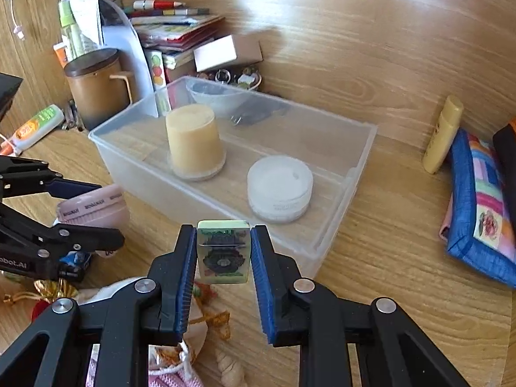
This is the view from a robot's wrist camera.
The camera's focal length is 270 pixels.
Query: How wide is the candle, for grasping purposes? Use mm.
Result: 54 mm.
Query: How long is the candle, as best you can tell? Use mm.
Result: 84 mm.
